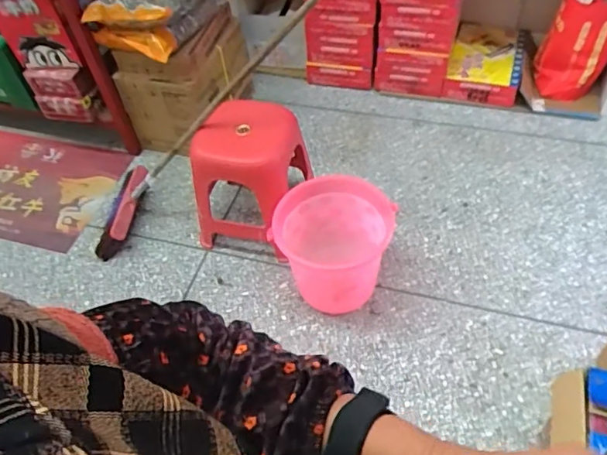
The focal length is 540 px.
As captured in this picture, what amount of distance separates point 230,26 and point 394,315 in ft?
3.789

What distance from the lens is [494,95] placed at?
2096 millimetres

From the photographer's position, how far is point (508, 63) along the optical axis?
2.083 metres

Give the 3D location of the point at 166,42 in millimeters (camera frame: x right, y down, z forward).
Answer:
(-422, -567, 1660)

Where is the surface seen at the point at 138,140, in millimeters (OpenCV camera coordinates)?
(-627, -330, 2048)

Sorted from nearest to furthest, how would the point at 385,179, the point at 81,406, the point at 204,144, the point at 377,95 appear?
the point at 81,406 → the point at 204,144 → the point at 385,179 → the point at 377,95

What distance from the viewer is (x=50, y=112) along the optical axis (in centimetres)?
196.5

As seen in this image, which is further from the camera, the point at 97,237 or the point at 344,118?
the point at 344,118

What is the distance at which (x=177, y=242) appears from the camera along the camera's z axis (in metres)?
1.810

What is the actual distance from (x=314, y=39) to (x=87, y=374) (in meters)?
2.039

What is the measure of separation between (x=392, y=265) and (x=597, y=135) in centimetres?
96.9

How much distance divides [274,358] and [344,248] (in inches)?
48.73

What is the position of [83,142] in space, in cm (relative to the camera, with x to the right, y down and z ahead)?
(-86.8, -33.4, 212.8)

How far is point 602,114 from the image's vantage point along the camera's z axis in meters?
2.070

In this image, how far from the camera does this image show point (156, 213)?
1902 millimetres

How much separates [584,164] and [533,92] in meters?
0.386

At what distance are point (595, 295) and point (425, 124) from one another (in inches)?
35.05

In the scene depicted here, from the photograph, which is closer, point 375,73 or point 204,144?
point 204,144

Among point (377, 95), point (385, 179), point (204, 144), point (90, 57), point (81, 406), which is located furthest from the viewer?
point (377, 95)

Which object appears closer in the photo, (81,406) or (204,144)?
(81,406)

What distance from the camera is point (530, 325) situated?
5.063 feet

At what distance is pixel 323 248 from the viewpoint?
161.4cm

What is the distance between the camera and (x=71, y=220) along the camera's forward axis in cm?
189.3
